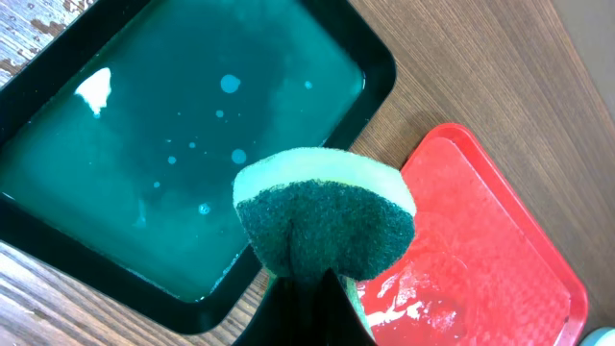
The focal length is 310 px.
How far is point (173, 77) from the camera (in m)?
0.232
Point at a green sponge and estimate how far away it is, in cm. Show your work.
Location: (323, 201)
Opposite edges: (246, 230), (412, 198)
Size in pixels = sqrt((412 - 246)**2 + (230 - 198)**2) = 169 px
Physical size ~ 4.4 cm
Depth = focal length * physical size / size in pixels = 310 * 4.4 / 169 = 8.1 cm
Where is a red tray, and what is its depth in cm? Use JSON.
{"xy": [481, 287], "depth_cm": 37.7}
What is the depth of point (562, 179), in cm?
43.4
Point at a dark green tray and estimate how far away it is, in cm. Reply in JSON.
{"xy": [332, 92], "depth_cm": 28.1}
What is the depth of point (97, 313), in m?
0.225
